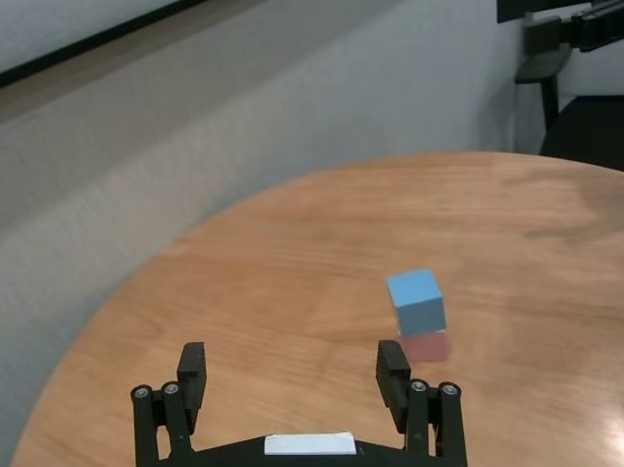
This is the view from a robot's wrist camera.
The cube located at (414,291) less wide than 4 centimeters? Answer in JSON.
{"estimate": true}
Looking at this picture, how long is the cube located at (414,291) in centimeters? Roughly is fine. Answer in JSON.
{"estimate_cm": 4}
Depth estimate for the pink block, please. Answer in centimeters. Roughly is fine. Answer in JSON.
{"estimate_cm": 30}
What's the straight distance from the cube located at (414,291) over to the pink block located at (428,348) in centimeters? Roughly is fine. Answer in JSON.
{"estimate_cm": 5}
